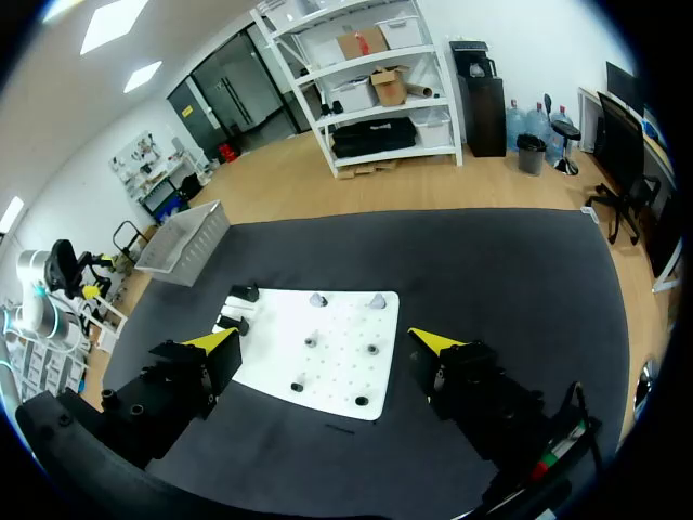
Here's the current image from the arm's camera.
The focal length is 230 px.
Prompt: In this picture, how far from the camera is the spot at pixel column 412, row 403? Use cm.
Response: roughly 19.1 cm

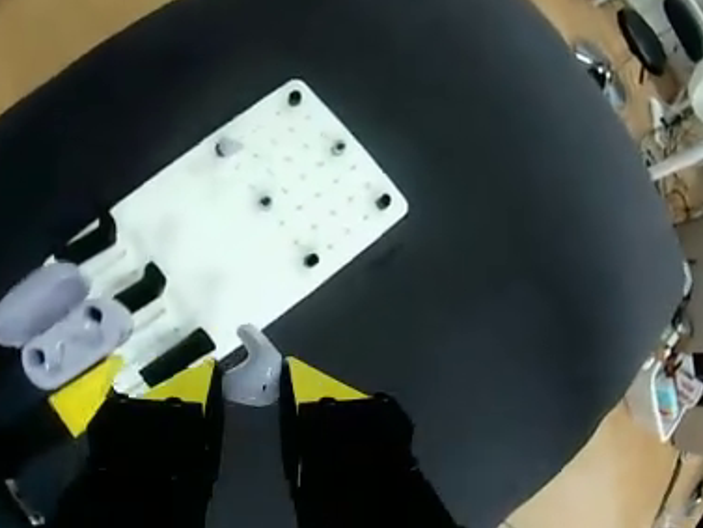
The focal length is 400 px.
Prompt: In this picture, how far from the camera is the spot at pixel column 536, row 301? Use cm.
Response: roughly 37.4 cm

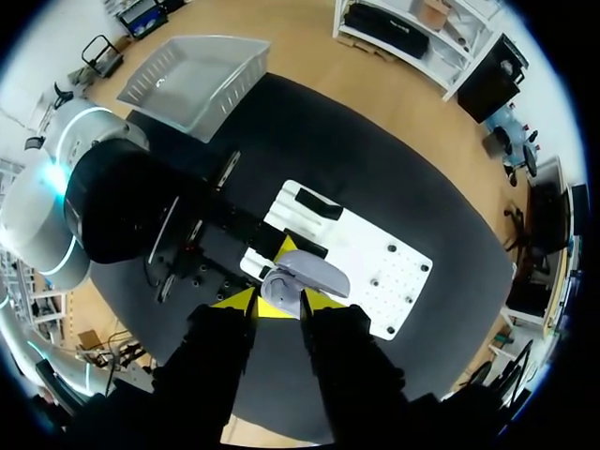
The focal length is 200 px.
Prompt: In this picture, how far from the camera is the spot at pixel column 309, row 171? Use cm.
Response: roughly 31.4 cm

